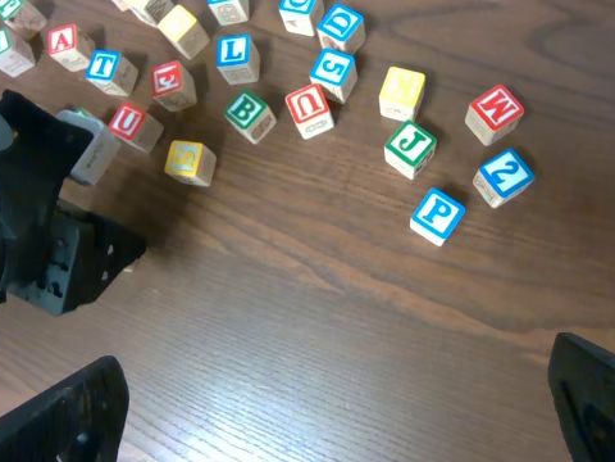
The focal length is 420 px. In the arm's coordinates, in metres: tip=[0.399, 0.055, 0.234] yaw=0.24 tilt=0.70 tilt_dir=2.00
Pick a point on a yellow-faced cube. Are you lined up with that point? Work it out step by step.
Yellow-faced cube: pixel (401, 94)
Going straight down, the gripper lands at: (374, 352)
Offset right in the picture ≈ 0.028 m
Offset up in the picture ≈ 0.200 m
Picture right, in the arm's axes = (cos(yaw), sin(yaw)) = (cos(0.24), sin(0.24)) = (0.971, 0.238)
Picture up, in the arm's axes = (-sin(yaw), cos(yaw)) = (-0.238, 0.971)
Move = offset right × picture right + offset up × picture up = 0.028 × (0.971, 0.238) + 0.200 × (-0.238, 0.971) = (-0.020, 0.201) m
Goal = tip + move = (0.399, 0.055) + (-0.020, 0.201) = (0.379, 0.256) m
Distance to move = √((-0.020)² + 0.201²) = 0.202 m
Lined up (within 0.02 m)? 0.202 ≥ 0.02, so no
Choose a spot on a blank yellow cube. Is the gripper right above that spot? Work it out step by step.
Blank yellow cube: pixel (180, 26)
Going straight down, the gripper lands at: (374, 352)
Offset right in the picture ≈ -0.170 m
Offset up in the picture ≈ 0.290 m
Picture right, in the arm's axes = (cos(yaw), sin(yaw)) = (cos(0.24), sin(0.24)) = (0.971, 0.238)
Picture up, in the arm's axes = (-sin(yaw), cos(yaw)) = (-0.238, 0.971)
Move = offset right × picture right + offset up × picture up = -0.170 × (0.971, 0.238) + 0.290 × (-0.238, 0.971) = (-0.234, 0.241) m
Goal = tip + move = (0.399, 0.055) + (-0.234, 0.241) = (0.165, 0.296) m
Distance to move = √((-0.234)² + 0.241²) = 0.336 m
Lined up (within 0.02 m)? 0.336 ≥ 0.02, so no
